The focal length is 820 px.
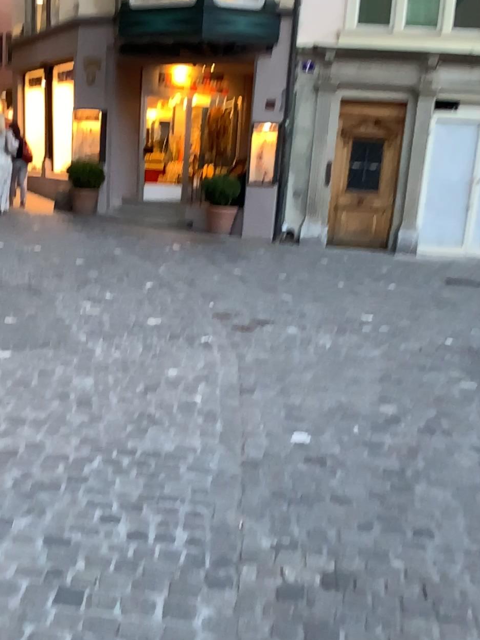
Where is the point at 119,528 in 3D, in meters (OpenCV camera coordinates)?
(-0.40, 0.70, 2.68)

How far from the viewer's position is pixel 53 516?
271 cm

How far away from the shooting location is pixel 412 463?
11.5 ft

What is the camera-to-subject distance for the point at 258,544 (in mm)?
2674

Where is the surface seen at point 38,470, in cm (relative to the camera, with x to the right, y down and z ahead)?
(-77, 58, 308)

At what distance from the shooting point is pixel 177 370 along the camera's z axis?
15.2 ft

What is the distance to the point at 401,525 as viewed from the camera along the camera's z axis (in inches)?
114

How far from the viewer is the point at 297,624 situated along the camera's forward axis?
222cm

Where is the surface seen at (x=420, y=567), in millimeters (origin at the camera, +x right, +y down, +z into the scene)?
(573, 787, 2599)

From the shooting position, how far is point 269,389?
440 centimetres

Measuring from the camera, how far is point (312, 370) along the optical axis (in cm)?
481

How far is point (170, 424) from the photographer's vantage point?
376 centimetres
